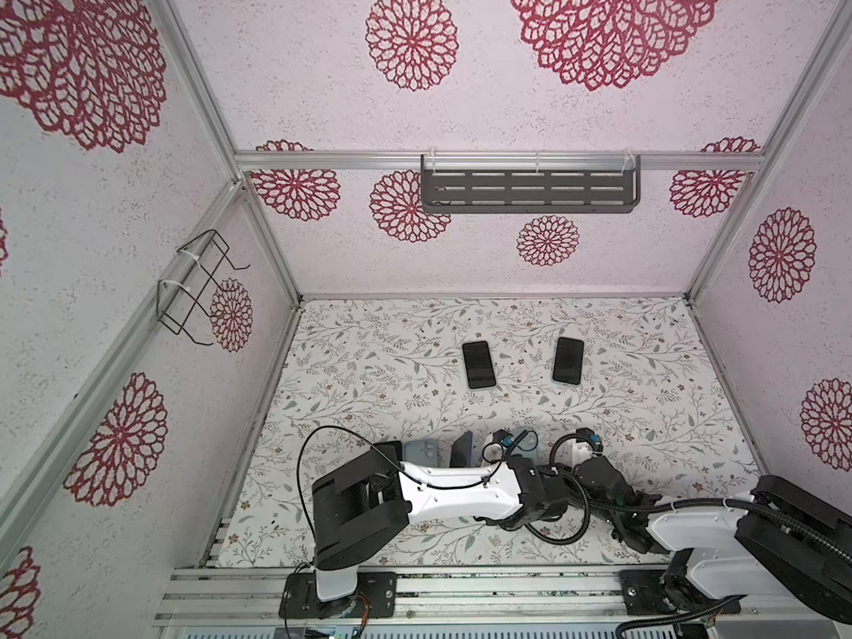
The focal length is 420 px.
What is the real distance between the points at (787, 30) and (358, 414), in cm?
115.4
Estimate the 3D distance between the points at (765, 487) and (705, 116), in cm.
76.9
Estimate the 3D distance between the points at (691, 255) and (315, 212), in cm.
101.8
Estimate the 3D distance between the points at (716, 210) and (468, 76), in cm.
70.0
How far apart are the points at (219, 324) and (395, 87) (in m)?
0.623
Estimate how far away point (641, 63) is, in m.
0.812
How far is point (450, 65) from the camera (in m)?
0.812
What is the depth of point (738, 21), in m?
0.760
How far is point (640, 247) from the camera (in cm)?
116.4
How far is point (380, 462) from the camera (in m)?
0.467
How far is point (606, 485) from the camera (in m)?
0.666
